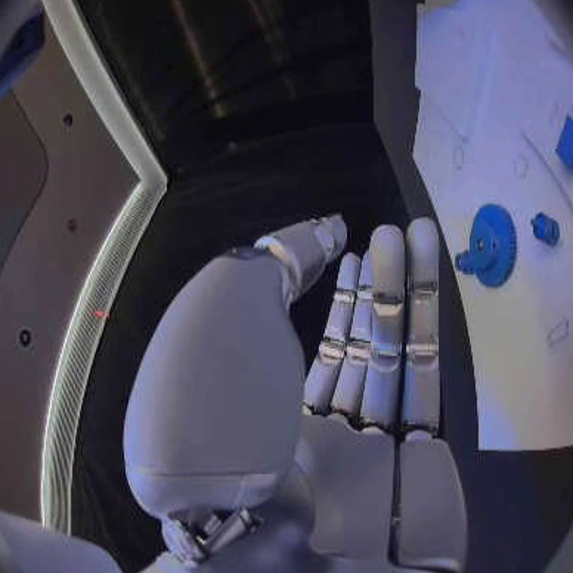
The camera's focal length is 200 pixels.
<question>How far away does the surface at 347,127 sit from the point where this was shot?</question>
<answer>The range from the camera to the surface at 347,127 is 35.4 in.</answer>
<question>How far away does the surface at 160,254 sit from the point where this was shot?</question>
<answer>The range from the camera to the surface at 160,254 is 42.0 in.</answer>
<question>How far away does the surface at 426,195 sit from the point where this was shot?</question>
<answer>The range from the camera to the surface at 426,195 is 10.8 in.</answer>
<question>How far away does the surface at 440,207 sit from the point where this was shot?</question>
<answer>The range from the camera to the surface at 440,207 is 9.1 in.</answer>
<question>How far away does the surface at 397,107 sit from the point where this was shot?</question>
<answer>The range from the camera to the surface at 397,107 is 12.5 in.</answer>
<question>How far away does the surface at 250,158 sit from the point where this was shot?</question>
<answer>The range from the camera to the surface at 250,158 is 41.7 in.</answer>
